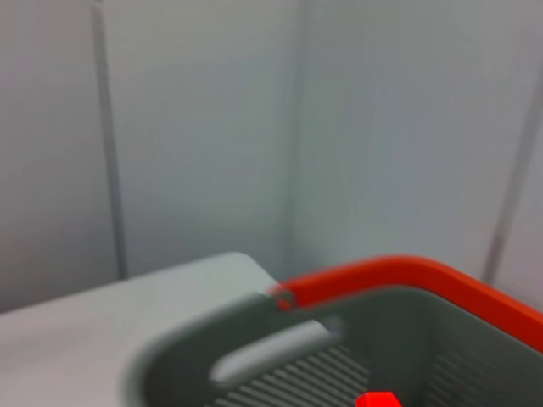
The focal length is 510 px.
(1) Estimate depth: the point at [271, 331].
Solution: 37.2cm
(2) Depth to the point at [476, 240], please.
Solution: 44.9cm
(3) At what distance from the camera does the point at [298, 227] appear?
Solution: 78.5cm
